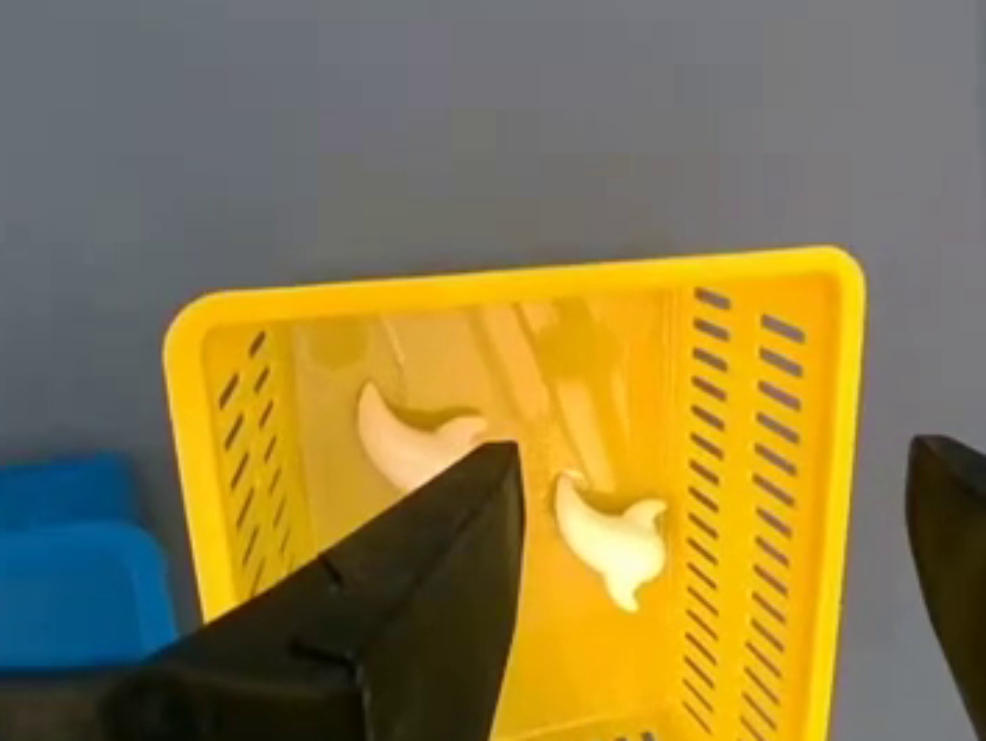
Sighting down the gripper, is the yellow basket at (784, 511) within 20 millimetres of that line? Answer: No.
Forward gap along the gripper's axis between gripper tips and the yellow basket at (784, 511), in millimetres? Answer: 66 millimetres.
